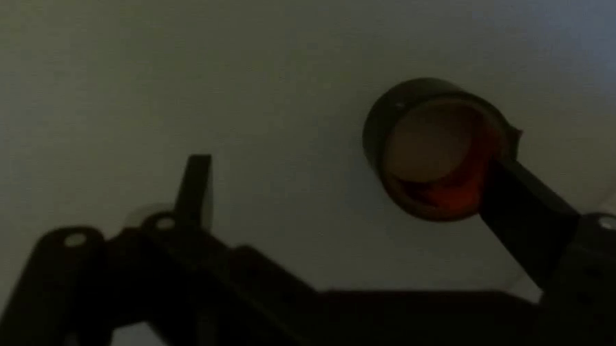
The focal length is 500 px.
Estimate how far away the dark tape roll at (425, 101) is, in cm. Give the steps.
Physical size ~ 4.5 cm
Opposite edges: (395, 201), (471, 93)
Size in the image = sqrt((471 - 395)**2 + (201 - 93)**2) = 132 px
Distance = focal length * physical size / size in the image = 500 * 4.5 / 132 = 17.0 cm
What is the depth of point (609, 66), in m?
0.192
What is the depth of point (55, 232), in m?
0.107
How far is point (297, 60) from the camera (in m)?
0.196
